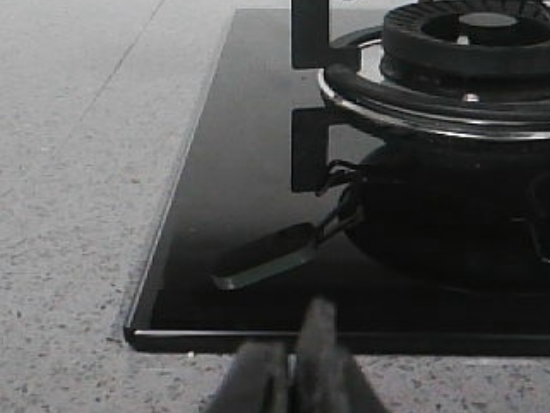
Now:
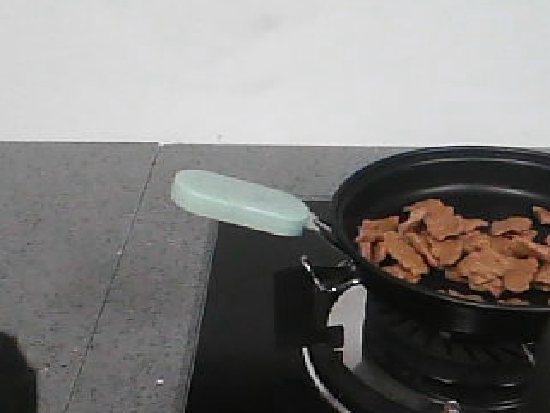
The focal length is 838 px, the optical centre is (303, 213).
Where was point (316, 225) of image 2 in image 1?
out of view
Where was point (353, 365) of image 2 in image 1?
[370, 78]
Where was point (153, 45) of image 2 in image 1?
out of view
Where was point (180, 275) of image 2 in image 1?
[193, 52]
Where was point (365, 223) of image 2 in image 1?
out of view
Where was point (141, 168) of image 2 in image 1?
out of view
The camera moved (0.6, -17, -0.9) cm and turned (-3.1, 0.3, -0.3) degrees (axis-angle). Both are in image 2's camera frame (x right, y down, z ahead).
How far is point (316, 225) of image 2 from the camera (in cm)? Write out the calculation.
In image 1: out of view, so can't triangulate
Depth ≈ 40.7 cm
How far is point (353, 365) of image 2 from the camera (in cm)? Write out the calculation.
In image 1: (370, 78)
Lens distortion: small
With the camera's turn undone = (370, 78) rotated by (3.1, -0.3, 0.3) degrees = (367, 31)
Parallax in y = 31 - 365 = -334 px
Pixels from centre = 31 - 213 = -182 px
Depth = (focal length × move down - pixels from centre × move ahead) / parallax = (838 × (-17) - (-182) × (-0.9)) / (-334) = (-14246 - 163.8) / (-334) = -14409.8 / (-334) = 43.1 cm
